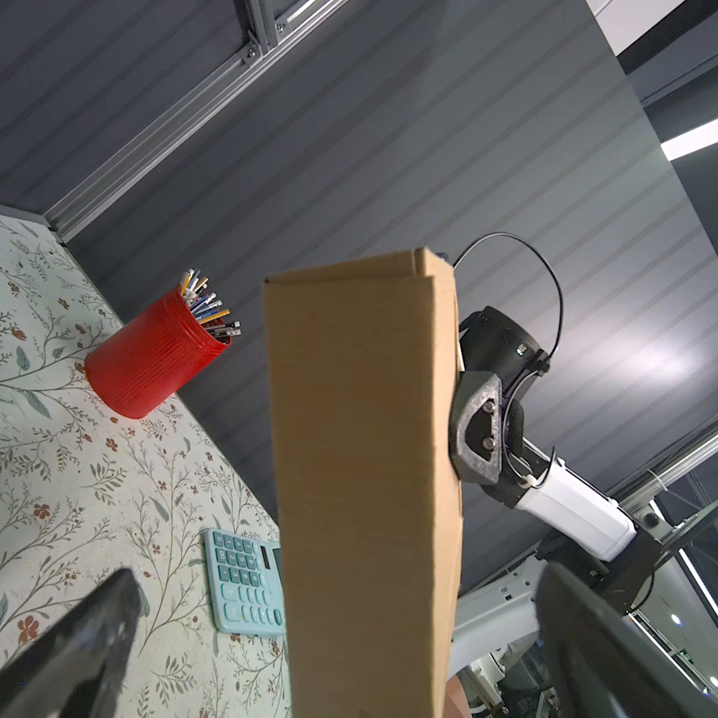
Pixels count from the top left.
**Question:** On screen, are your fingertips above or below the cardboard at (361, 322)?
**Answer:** The fingertips appear below the cardboard at (361, 322) in the camera image.

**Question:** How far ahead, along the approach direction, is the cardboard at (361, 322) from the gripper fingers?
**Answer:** It's 4.4 cm.

